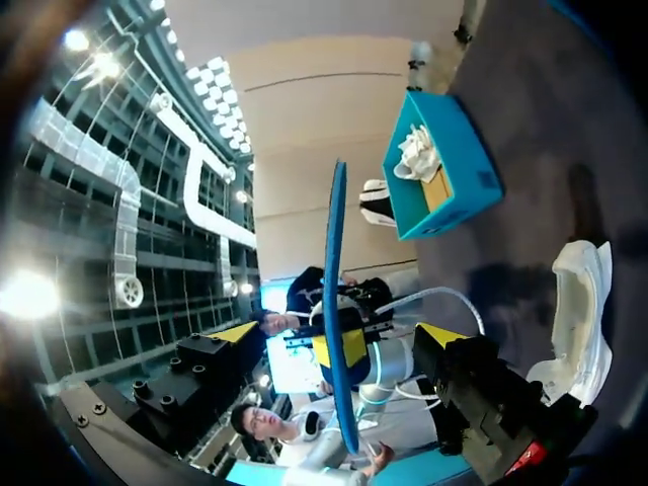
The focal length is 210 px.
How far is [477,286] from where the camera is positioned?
482 millimetres

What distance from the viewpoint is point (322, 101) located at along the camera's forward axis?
178.5 centimetres

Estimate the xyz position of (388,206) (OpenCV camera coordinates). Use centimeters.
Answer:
(41.5, -35.9, 172.4)

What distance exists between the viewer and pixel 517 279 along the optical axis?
325 mm

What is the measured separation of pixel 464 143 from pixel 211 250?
7.299 m

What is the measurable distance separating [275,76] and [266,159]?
95.4cm

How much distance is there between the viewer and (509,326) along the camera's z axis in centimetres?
34.5

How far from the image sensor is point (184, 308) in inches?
198.70

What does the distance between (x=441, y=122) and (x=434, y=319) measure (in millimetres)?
712

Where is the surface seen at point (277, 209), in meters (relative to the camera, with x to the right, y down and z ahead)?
(-0.612, -0.404, 2.074)

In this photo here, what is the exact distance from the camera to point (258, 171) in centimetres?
212.0

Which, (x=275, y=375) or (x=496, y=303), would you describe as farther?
(x=275, y=375)

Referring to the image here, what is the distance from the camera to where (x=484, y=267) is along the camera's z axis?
0.447 metres

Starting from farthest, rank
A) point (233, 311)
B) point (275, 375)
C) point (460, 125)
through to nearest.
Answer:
point (233, 311) > point (275, 375) > point (460, 125)

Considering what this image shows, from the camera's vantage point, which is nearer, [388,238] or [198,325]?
[388,238]

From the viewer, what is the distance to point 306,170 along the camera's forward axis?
6.999 ft

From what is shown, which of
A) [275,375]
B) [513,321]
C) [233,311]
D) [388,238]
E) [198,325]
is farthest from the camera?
[233,311]

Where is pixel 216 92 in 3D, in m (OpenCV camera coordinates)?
(-3.363, -4.303, 3.949)

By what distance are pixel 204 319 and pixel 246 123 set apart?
6.402m

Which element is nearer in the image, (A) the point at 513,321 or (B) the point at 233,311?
(A) the point at 513,321

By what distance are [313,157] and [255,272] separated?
19.638 feet

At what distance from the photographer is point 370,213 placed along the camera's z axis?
185.3 centimetres

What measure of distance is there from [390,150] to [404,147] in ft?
0.273
